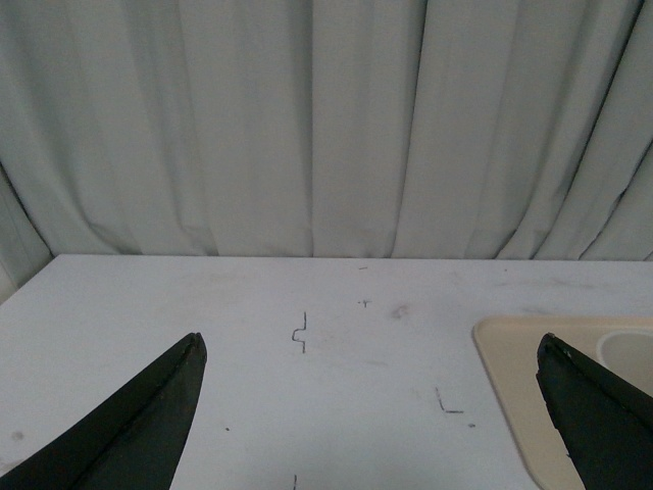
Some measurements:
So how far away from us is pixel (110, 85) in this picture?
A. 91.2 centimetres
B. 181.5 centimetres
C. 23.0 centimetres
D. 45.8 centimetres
D.
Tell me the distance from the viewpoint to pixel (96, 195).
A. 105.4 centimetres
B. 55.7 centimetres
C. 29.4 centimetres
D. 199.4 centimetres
B.
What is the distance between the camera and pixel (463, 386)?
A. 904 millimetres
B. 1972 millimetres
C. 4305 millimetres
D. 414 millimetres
D.
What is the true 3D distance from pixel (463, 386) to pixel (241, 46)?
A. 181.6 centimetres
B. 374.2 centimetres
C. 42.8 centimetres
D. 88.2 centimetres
C.
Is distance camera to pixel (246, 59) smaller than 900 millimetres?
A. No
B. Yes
B.
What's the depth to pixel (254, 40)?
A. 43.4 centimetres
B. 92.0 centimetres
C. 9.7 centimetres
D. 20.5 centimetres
A.
